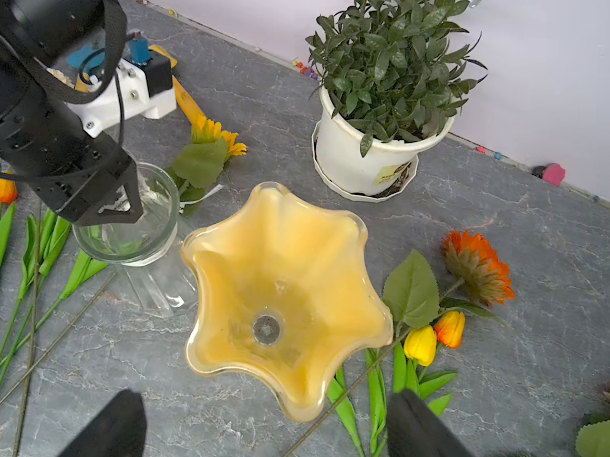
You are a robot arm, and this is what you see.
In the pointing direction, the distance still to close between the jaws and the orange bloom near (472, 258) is 0.310 meters.
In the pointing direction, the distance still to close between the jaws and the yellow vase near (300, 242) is 0.187 meters.
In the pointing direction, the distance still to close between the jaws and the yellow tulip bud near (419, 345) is 0.251 meters.
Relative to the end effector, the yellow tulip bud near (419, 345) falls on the right.
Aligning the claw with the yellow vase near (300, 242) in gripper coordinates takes 0.029 meters right and 0.064 meters down.
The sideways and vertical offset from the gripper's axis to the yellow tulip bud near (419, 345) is 0.185 meters right and 0.236 meters down.
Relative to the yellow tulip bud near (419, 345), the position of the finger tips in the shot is lower.
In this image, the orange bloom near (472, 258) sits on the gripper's right.
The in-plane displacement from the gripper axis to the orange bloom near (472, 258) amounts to 0.258 meters right and 0.158 meters down.
